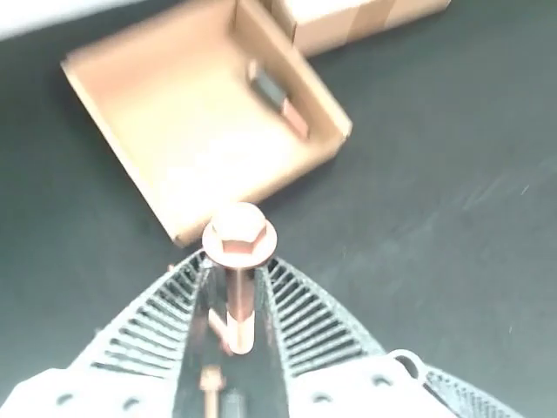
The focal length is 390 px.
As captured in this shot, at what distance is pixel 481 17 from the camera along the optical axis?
390mm

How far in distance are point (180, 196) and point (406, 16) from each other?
0.878 feet

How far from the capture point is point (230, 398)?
27.6cm

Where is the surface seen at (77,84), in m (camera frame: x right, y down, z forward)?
(-0.142, -0.089, 0.294)

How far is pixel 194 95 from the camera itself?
324 millimetres

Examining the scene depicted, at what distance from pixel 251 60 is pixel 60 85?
0.157 metres

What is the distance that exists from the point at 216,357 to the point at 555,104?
38.2 centimetres

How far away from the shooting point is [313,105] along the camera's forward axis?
315mm

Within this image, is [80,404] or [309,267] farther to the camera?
[309,267]

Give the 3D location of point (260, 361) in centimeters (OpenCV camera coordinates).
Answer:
(-0.7, 11.3, 28.5)

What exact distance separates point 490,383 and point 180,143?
30.3 centimetres

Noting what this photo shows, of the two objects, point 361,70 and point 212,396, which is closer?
point 212,396

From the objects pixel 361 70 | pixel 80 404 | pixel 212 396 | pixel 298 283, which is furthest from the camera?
pixel 361 70

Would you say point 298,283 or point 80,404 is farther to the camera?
point 298,283

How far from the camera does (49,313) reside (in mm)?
277

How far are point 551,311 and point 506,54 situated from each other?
239 mm

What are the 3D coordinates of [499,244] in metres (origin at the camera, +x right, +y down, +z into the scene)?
(0.192, 0.034, 0.333)

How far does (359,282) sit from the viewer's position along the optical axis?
1.012 feet

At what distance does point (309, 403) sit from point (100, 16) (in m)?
0.371

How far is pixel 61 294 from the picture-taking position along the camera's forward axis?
11.05 inches

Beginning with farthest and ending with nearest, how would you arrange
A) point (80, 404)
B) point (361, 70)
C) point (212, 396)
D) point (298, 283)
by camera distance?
point (361, 70) > point (212, 396) > point (298, 283) > point (80, 404)

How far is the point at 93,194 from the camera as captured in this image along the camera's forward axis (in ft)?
0.991

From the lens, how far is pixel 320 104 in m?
0.307
